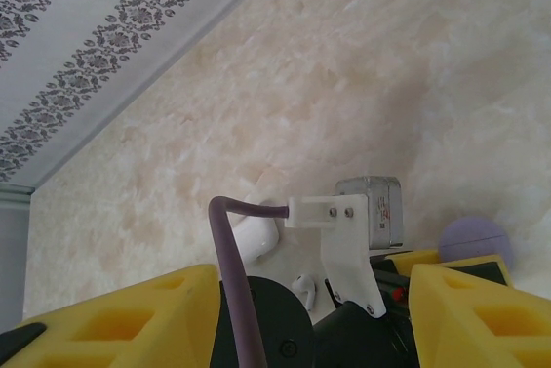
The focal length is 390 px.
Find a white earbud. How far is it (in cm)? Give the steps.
Location: (304, 289)
Endpoints: (298, 278), (314, 302)
Size in pixels = √((314 - 298)² + (302 - 278)²) = 29 px
Physical size ≈ 2.6 cm
Distance = focal length × physical size / size in pixels = 390 × 2.6 / 29 = 35.0 cm
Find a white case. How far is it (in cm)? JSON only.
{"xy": [255, 234], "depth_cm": 39.6}
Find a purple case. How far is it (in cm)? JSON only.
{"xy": [475, 241], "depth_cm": 27.2}
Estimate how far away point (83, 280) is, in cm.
60.8
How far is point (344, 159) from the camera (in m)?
0.38
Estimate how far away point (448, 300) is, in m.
0.07
